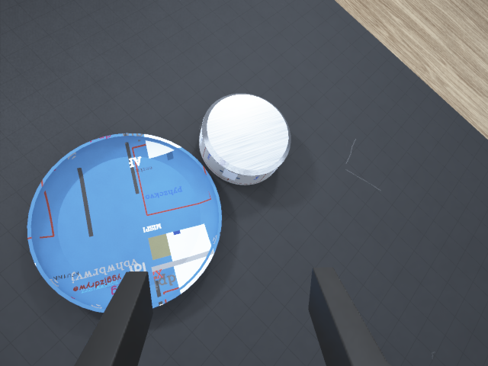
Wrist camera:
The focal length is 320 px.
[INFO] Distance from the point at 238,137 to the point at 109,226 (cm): 13 centimeters
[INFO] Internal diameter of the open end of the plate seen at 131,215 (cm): 15 centimeters
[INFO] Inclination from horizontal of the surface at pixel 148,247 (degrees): 0 deg
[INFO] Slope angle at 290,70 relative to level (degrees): 0 deg
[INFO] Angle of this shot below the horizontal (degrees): 67 deg
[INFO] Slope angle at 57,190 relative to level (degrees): 34 deg
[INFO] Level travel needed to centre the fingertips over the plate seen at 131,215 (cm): 8 centimeters
